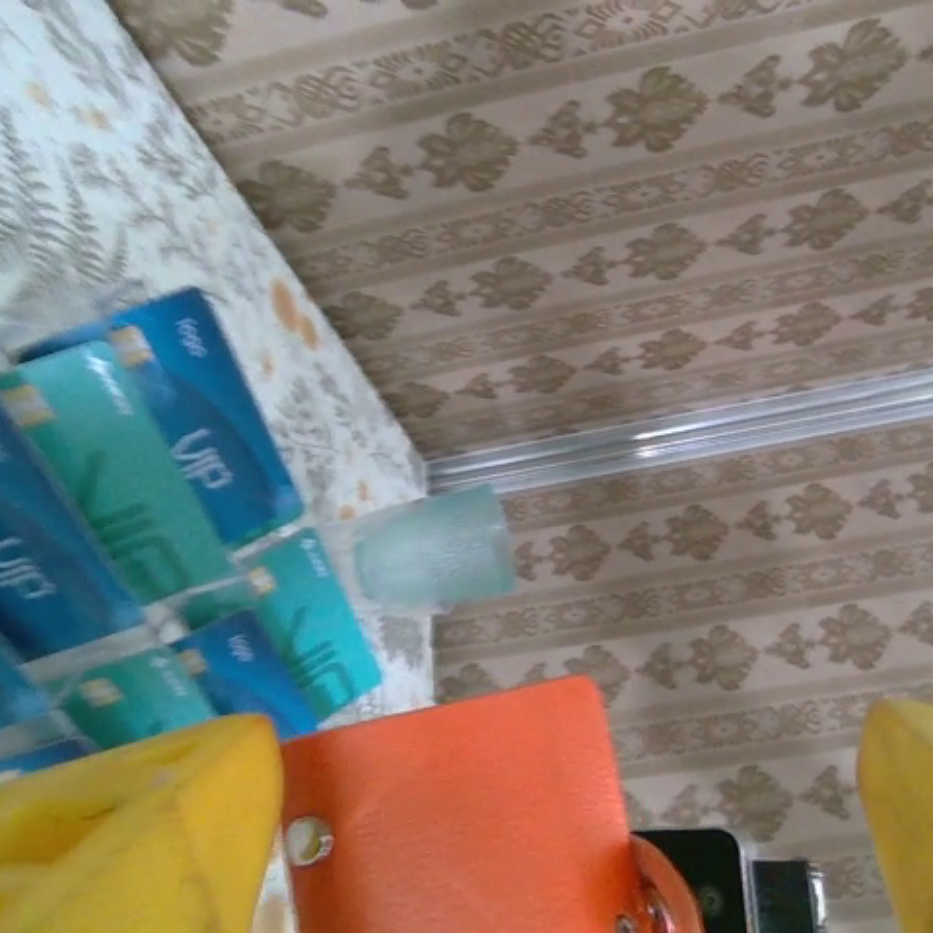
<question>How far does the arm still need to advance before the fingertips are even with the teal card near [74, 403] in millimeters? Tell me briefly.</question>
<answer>Close to 130 millimeters.</answer>
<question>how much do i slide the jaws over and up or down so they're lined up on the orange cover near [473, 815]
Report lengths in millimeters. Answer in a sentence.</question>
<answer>Jog 15 millimeters left and 35 millimeters down.</answer>
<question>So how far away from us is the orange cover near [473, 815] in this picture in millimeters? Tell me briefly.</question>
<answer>126 millimeters or so.</answer>
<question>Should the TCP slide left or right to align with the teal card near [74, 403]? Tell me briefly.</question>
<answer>Hmm, left.</answer>
